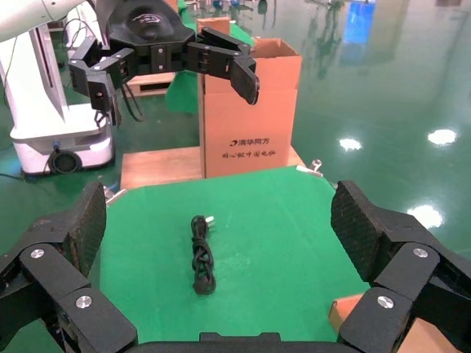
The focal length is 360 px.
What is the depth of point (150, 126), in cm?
262.0
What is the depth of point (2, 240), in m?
1.75
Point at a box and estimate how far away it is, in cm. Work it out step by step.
Pixel: (245, 130)
Endpoints: (199, 108), (295, 108)
Span in the image = 295 - 199 = 96 px
Physical span ≈ 41.6 cm
Depth = focal length × physical span / span in the image = 360 × 41.6 / 96 = 156.0 cm
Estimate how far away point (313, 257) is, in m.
0.75
